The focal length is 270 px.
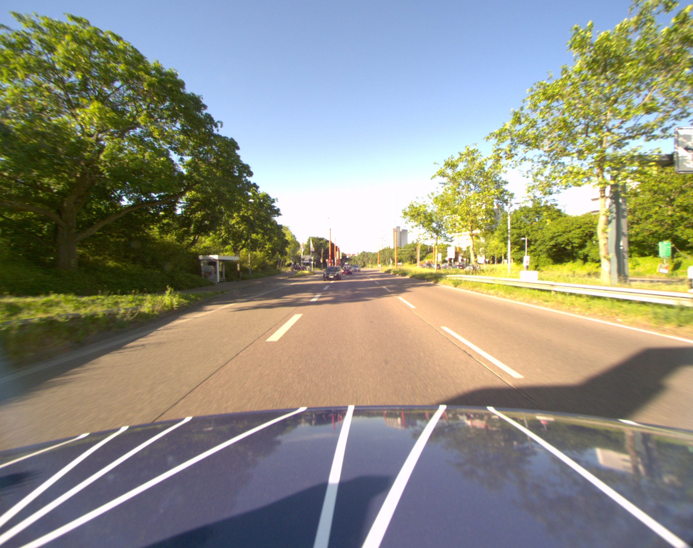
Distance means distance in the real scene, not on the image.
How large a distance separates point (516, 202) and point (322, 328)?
2021 centimetres

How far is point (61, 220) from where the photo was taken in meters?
11.3

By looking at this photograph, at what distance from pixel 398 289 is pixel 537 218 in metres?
48.6

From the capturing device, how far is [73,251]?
38.2ft

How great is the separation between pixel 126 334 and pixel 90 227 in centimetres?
1118

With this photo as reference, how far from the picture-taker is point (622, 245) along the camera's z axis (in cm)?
1180

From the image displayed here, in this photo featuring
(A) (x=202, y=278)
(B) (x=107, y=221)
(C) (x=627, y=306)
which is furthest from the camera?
(A) (x=202, y=278)

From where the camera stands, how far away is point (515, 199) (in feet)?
70.2

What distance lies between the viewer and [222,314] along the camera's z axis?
33.1ft

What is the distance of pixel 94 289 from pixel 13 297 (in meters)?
3.00

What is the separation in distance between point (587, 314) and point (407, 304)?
549 centimetres

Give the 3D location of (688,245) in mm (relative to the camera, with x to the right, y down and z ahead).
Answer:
(37572, -3144, 28894)

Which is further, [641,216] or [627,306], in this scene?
[641,216]

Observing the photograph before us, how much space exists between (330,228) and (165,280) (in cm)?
4890

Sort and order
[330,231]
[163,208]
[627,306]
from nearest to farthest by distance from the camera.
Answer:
[627,306]
[163,208]
[330,231]

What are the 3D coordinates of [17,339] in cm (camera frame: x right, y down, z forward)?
(-596, 119, 505)

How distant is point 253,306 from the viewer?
12.1 meters

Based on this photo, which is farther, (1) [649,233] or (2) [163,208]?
(1) [649,233]

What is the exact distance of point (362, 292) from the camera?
1565 centimetres

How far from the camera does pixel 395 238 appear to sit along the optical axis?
70837 millimetres

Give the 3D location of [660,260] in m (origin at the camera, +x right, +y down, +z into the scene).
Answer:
(36.48, -1.61, 30.68)

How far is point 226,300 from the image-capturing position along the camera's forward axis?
46.5 ft

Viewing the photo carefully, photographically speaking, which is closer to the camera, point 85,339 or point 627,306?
point 85,339
